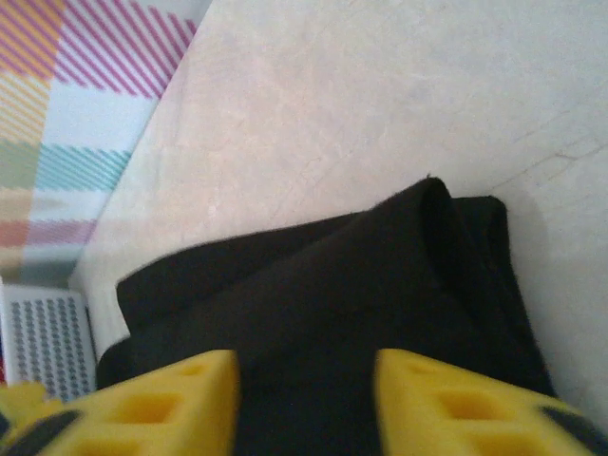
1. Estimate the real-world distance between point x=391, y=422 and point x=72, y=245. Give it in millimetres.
~612 millimetres
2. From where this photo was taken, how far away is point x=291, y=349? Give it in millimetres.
~167 millimetres
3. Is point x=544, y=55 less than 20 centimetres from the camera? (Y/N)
Y
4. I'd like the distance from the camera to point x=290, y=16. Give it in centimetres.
~18.7 centimetres
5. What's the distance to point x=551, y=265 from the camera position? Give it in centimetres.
~10.8 centimetres
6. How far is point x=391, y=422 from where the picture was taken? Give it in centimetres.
~7.8 centimetres
